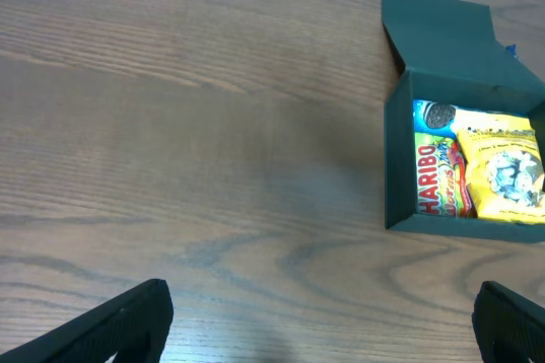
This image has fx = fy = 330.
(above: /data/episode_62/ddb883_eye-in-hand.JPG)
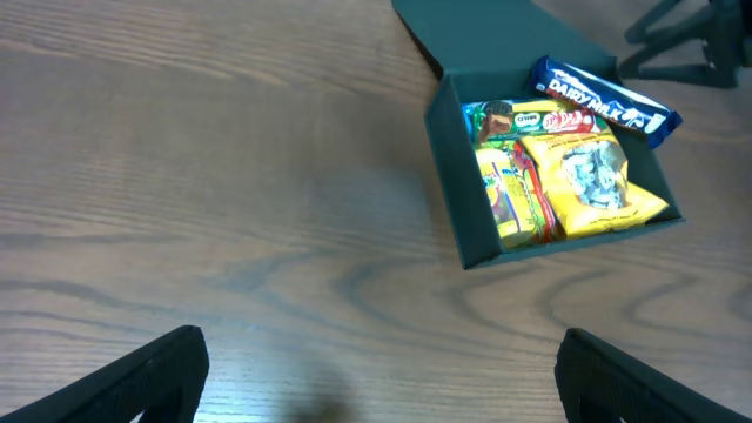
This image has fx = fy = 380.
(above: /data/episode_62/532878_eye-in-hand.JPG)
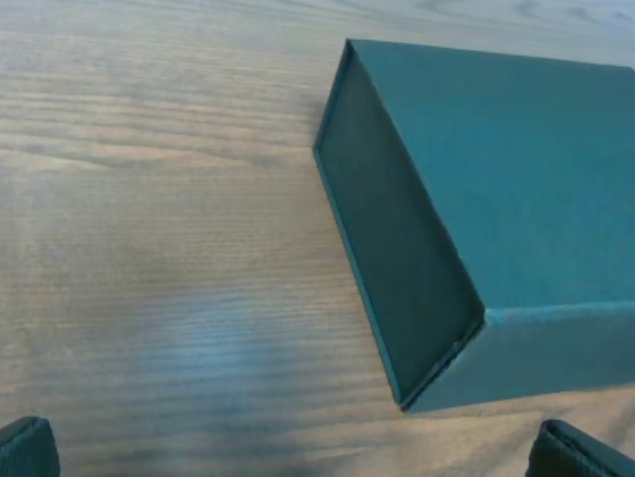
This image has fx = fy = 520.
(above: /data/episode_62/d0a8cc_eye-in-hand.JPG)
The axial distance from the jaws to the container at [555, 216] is 13.5 cm.
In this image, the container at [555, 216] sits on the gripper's right.
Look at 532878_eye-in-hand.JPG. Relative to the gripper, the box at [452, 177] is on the right.
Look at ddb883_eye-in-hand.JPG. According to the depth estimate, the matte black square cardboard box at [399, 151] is 39.9 cm from the camera.
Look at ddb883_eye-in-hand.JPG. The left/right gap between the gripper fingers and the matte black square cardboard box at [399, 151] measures 9.6 cm right.
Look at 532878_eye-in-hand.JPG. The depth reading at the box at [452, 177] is 38.8 cm.
